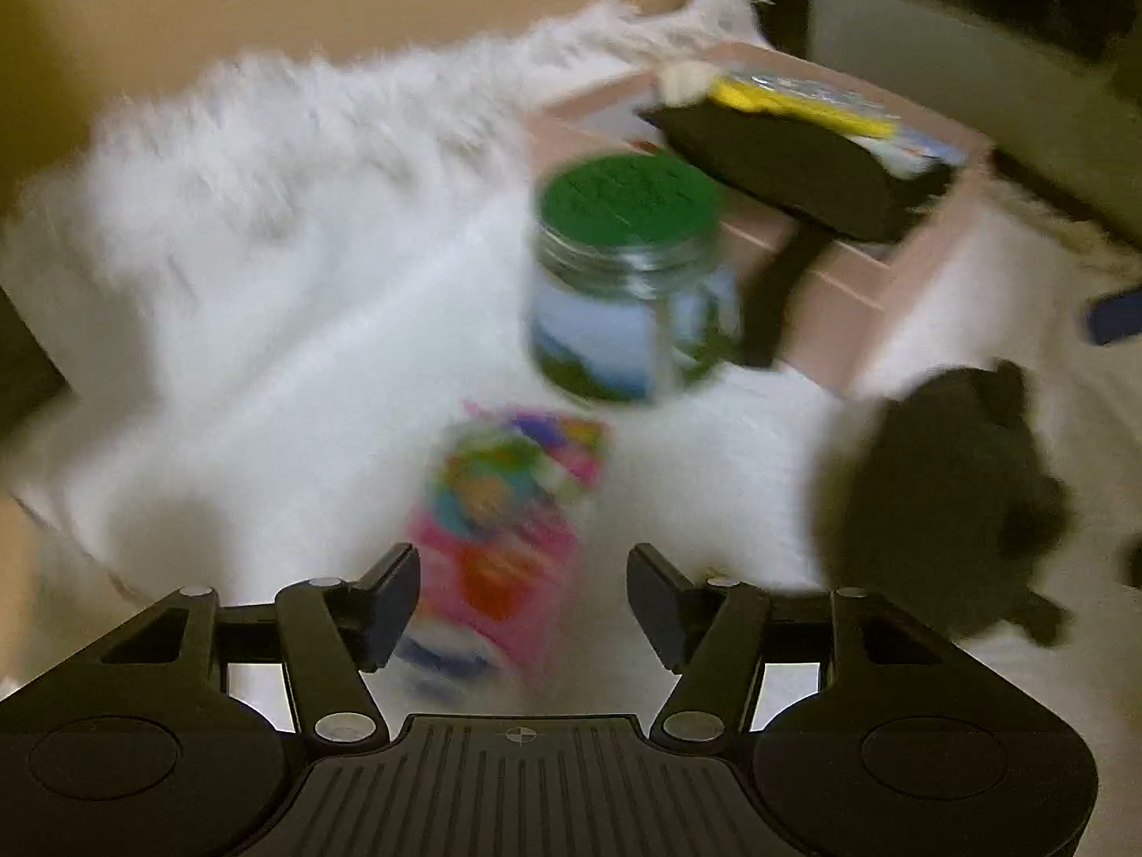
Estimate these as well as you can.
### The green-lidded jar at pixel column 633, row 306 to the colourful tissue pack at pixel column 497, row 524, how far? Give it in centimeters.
Around 8.6 centimeters.

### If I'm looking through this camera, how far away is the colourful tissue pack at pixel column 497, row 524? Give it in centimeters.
Looks like 19.9 centimeters.

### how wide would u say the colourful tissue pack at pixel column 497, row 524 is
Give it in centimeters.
It's about 5.7 centimeters across.

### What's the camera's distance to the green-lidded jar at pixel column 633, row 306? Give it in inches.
Estimated at 7.6 inches.

